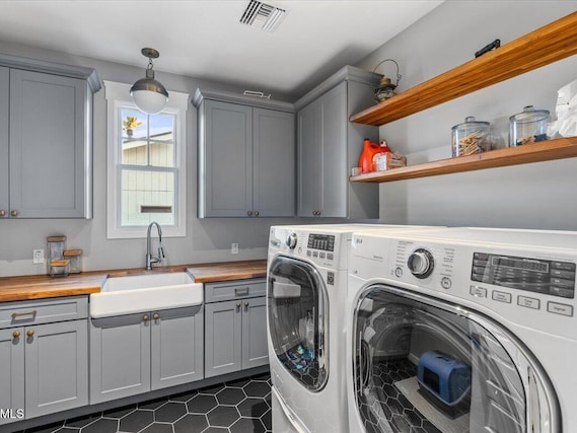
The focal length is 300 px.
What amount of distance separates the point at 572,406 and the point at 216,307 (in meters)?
2.09

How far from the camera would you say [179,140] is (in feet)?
9.43

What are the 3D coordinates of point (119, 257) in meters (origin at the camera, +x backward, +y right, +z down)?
(-2.62, -1.52, 0.36)

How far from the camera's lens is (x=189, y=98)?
2.90 m

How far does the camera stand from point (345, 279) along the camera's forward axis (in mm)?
1215

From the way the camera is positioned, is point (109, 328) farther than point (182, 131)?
No

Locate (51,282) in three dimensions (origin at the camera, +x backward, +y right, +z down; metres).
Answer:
(-2.05, -1.69, 0.47)

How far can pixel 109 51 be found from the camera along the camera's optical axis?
7.96ft

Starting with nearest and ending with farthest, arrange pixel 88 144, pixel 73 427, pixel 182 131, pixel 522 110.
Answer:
1. pixel 522 110
2. pixel 73 427
3. pixel 88 144
4. pixel 182 131

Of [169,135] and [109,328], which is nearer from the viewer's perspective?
[109,328]

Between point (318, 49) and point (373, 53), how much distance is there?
1.52 ft

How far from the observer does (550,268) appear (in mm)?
617

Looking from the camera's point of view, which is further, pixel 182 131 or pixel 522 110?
pixel 182 131

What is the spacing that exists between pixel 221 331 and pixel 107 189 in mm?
1584

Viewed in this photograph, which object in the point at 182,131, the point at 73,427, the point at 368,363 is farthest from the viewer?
the point at 182,131

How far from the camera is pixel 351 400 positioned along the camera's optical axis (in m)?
1.11

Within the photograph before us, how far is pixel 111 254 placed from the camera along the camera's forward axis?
102 inches

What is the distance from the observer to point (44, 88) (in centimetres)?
208

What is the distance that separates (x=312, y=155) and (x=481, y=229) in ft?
5.48

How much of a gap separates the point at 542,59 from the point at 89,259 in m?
3.26

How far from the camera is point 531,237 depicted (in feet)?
3.21

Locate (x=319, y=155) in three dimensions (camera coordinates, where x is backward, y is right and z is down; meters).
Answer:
(-2.68, 0.27, -0.54)

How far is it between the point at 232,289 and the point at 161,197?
1.17 metres
